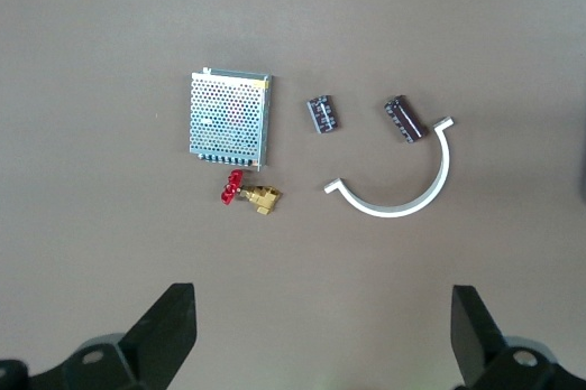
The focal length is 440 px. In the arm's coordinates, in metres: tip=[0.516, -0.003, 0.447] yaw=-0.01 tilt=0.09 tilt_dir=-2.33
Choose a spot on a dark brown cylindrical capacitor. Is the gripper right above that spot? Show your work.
Dark brown cylindrical capacitor: pixel (397, 107)
Spot straight below the gripper: (362, 139)
Gap right in the image ≈ 0.049 m
Gap up in the image ≈ 0.046 m
Image right, in the arm's axes = (cos(yaw), sin(yaw)) = (cos(-0.01), sin(-0.01)) = (1.000, -0.010)
Image up, in the arm's axes = (-sin(yaw), cos(yaw)) = (0.010, 1.000)
Move = gap right · image right + gap up · image up = 0.049 · (1.000, -0.010) + 0.046 · (0.010, 1.000) = (0.049, 0.046) m
Target = tip + move = (0.516, -0.003) + (0.049, 0.046) = (0.565, 0.043) m
Length of the move = √(0.049² + 0.046²) = 0.067 m
Lined up (within 0.02 m)? 0.067 ≥ 0.02, so no
